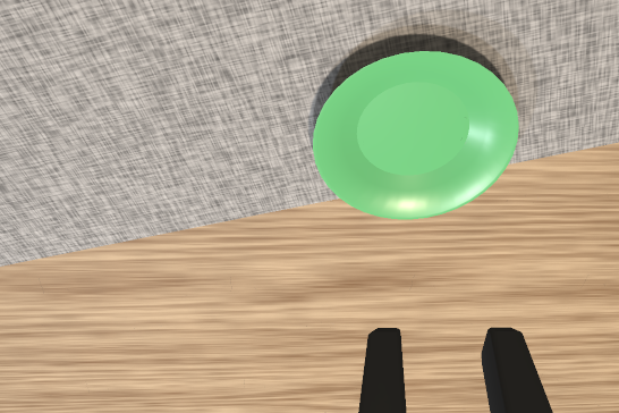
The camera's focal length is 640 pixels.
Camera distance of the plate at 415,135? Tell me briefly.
The depth of the plate at 415,135 is 518 millimetres.
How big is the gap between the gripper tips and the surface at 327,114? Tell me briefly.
The separation between the fingertips and the surface at 327,114 measures 381 millimetres.
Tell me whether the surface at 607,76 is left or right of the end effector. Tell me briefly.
To bring the tool in line with the surface at 607,76, nudge it right.
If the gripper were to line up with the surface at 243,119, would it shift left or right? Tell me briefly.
Horizontally, the surface at 243,119 is offset from the gripper to the left.
